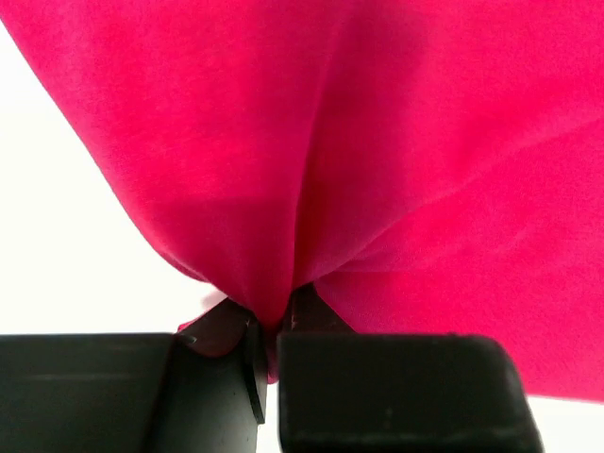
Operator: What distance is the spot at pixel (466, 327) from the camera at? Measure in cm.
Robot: 15.9
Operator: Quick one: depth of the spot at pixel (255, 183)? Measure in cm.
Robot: 11.2
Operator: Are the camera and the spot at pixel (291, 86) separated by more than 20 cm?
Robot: No.
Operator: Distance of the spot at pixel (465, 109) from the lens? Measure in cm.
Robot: 11.9
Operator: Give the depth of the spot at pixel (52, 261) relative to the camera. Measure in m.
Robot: 0.191
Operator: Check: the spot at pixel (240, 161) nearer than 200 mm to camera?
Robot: Yes.
